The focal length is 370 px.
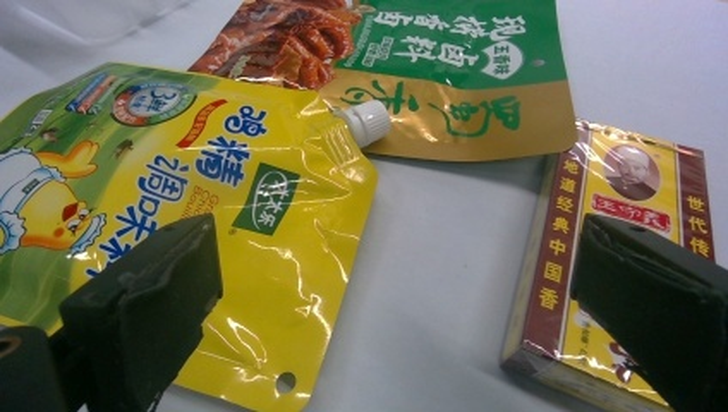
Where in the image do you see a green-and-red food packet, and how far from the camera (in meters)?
(404, 60), 0.229 meters

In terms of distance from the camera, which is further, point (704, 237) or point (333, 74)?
point (333, 74)

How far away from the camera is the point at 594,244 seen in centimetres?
8.0

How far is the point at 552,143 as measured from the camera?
0.172 m

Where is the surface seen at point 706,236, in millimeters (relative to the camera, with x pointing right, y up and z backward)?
(129, -11, -140)

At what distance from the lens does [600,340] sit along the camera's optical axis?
119mm

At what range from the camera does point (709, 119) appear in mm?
211

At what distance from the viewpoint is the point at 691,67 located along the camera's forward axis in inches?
9.42

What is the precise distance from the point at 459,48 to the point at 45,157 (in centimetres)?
23.3

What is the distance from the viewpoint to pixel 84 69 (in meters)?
0.252

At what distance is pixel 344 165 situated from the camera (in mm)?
174

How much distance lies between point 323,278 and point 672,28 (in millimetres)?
308

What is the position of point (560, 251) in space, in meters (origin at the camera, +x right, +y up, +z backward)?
(0.073, -0.017, -0.137)

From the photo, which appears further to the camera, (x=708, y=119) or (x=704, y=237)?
(x=708, y=119)

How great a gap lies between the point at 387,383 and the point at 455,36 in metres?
0.215

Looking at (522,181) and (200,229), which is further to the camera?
(522,181)

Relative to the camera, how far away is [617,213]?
0.478 ft

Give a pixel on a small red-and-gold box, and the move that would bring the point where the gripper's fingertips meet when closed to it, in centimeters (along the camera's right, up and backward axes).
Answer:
(624,196), offset (9.7, 1.0, -3.8)

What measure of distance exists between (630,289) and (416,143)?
0.135m

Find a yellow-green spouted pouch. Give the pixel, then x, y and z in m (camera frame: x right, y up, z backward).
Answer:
(198, 198), at (-0.072, 0.003, -0.163)
